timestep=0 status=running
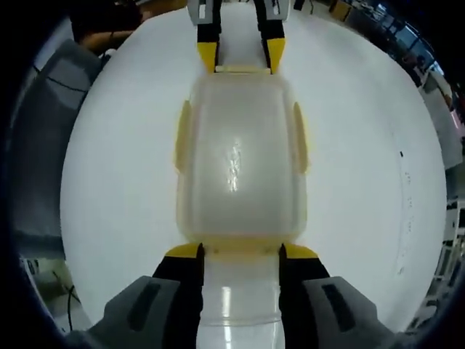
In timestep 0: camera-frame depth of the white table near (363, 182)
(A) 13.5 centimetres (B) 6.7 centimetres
(A) 13.5 centimetres

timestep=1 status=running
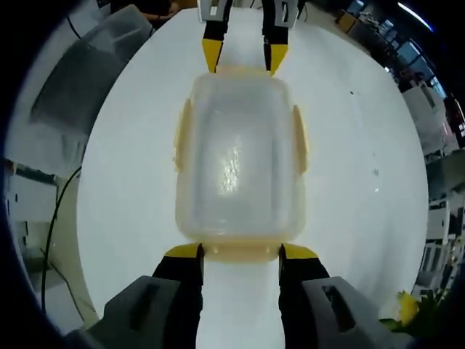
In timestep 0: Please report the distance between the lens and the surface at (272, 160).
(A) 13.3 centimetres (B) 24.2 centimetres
(A) 13.3 centimetres

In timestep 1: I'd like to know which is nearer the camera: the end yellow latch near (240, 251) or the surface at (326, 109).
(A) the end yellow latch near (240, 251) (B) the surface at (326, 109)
(A) the end yellow latch near (240, 251)

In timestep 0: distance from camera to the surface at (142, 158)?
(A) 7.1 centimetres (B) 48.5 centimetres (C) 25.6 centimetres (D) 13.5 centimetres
(D) 13.5 centimetres

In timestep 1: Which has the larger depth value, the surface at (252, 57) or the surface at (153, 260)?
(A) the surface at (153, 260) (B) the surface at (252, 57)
(B) the surface at (252, 57)

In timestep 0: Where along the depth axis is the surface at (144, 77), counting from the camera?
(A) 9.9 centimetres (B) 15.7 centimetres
(B) 15.7 centimetres

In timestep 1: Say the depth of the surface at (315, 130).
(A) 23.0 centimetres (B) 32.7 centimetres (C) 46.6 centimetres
(A) 23.0 centimetres

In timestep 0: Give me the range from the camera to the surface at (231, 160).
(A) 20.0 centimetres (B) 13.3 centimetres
(B) 13.3 centimetres

